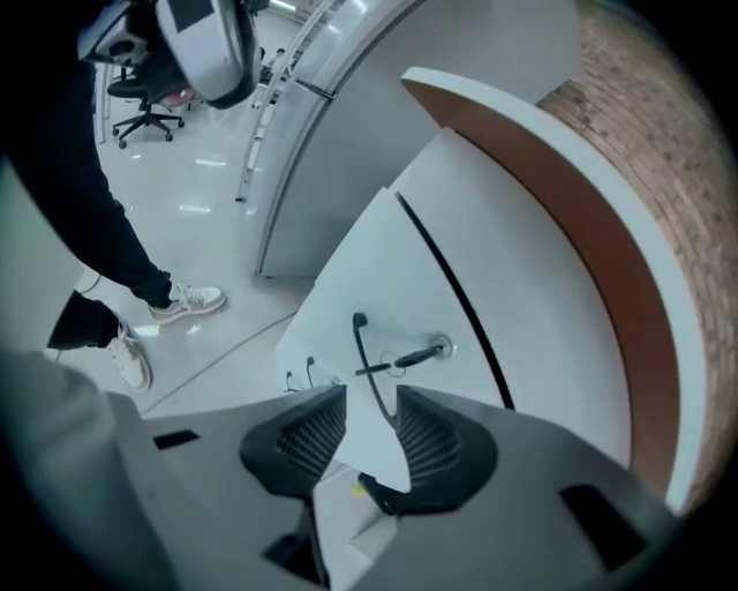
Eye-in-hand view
Question: Need depth of the thin black handle at (x=367, y=357) from the camera. In cm, please. Leave out the unit.
Answer: 17.2

Question: Who is nearer to the camera, the spot at pixel (x=329, y=147) or the spot at pixel (x=235, y=292)?
Answer: spot at pixel (x=329, y=147)

Question: What is the depth value of the spot at pixel (x=386, y=185), in cm? Leave out the unit.
Answer: 49.3

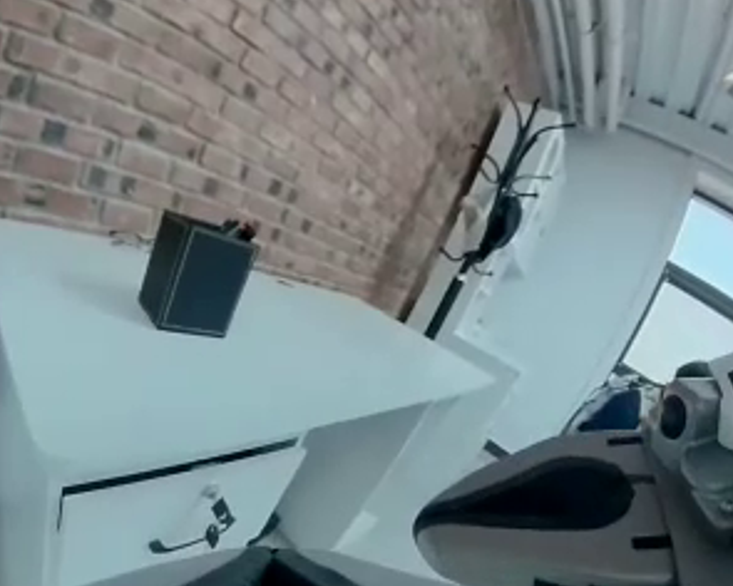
Question: Need depth of the spot at pixel (x=523, y=279) from the camera. In cm, please. Leave out the unit.
Answer: 285.2

Question: Who is nearer to the camera, the drawer at (x=125, y=517) or the spot at pixel (x=401, y=100)?
Answer: drawer at (x=125, y=517)

Question: What is the depth value of the spot at pixel (x=383, y=547), in cm? Leave out the unit.
Answer: 116.0

